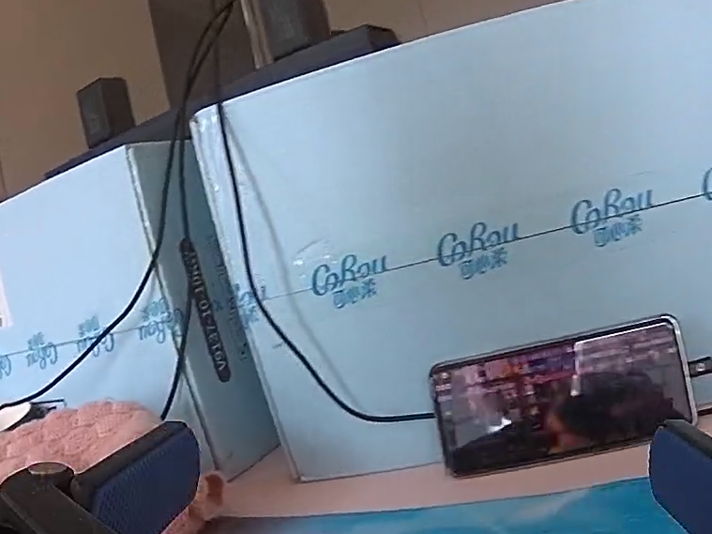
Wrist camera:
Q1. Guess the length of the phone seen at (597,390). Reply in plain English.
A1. Maybe 0.164 m.

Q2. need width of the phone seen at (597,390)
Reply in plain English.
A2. About 0.074 m, judging by the image.

